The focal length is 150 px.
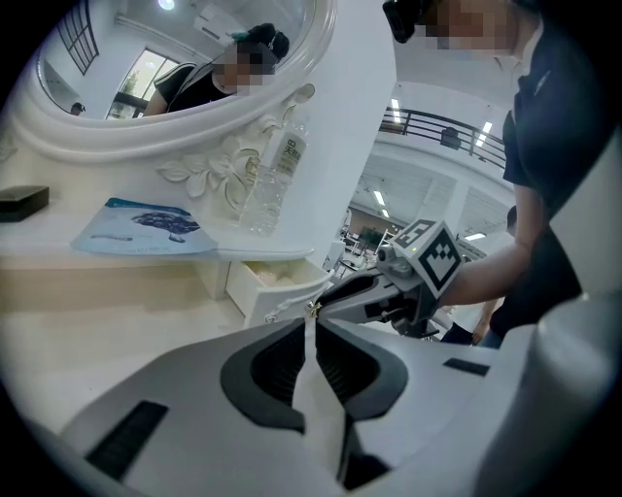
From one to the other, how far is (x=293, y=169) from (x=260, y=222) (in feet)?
0.33

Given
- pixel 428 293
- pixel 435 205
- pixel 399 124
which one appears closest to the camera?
pixel 428 293

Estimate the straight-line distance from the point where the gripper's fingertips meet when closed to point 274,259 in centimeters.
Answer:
10.6

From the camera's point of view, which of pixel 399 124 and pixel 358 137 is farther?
pixel 399 124

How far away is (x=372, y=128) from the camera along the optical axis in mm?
608

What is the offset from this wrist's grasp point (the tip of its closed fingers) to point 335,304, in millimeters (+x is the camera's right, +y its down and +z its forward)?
(23, 15, 61)

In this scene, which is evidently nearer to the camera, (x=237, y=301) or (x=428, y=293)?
(x=428, y=293)

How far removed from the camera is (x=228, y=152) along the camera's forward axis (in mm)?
195

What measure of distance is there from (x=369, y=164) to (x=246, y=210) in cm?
359.9

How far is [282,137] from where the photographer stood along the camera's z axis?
18.5 cm

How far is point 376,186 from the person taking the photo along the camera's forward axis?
3698 millimetres

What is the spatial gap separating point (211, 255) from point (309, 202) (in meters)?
0.41

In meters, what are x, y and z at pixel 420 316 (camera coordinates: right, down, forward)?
(0.127, 0.079, 0.136)

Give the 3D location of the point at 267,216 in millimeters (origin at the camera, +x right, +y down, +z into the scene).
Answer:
(-69, -51, 232)

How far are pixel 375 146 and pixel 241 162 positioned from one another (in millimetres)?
3116

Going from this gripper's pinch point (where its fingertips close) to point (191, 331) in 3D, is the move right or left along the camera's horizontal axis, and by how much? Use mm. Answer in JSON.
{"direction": "left", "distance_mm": 145}

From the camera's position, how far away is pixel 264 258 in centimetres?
17.9

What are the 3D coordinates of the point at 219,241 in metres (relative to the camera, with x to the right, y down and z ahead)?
(-0.102, -0.008, 0.150)

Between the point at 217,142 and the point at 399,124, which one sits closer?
the point at 217,142

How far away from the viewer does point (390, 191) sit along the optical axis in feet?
11.75

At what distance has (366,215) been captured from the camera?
453.9 cm

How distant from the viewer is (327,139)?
0.39m

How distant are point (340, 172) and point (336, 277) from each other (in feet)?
7.55

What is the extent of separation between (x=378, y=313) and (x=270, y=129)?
333mm

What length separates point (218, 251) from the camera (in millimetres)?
130

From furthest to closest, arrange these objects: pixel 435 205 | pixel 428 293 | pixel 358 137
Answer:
pixel 435 205 > pixel 358 137 > pixel 428 293

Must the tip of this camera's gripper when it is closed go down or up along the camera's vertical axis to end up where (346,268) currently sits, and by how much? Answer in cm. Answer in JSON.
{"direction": "down", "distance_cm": 28.7}
